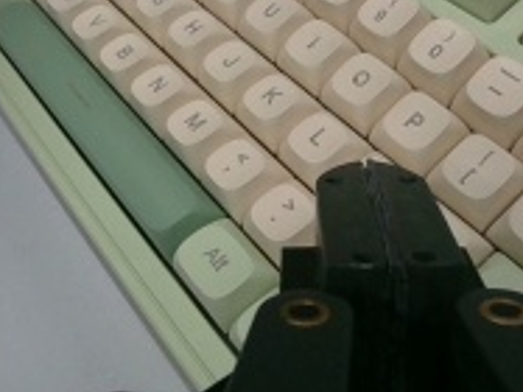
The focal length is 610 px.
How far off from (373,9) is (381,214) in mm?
89

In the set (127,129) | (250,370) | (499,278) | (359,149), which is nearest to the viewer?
(250,370)

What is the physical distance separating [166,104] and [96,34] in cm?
4.0

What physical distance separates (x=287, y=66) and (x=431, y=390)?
0.108 meters

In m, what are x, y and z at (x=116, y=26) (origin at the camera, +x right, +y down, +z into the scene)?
(-0.044, -0.052, 0.188)

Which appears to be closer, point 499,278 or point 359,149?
point 499,278

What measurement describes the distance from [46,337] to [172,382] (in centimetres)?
4.1

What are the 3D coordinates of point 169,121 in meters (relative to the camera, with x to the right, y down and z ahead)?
(-0.024, -0.020, 0.162)

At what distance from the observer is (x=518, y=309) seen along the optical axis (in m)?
0.069

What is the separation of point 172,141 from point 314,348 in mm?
105

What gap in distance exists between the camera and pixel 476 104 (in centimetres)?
13.6

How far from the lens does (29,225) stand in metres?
0.194

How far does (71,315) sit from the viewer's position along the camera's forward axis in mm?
175

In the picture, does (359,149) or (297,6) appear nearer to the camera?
(359,149)

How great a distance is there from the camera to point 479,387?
0.061 m

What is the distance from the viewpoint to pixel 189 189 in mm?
153

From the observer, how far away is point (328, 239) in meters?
0.082

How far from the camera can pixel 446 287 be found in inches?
2.90

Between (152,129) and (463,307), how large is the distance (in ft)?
0.395

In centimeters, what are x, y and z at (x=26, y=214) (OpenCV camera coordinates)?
(-7.3, 0.6, 19.7)

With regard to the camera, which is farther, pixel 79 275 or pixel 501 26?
pixel 79 275

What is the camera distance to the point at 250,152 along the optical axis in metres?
0.151

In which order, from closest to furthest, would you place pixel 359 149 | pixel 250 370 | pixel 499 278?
pixel 250 370
pixel 499 278
pixel 359 149
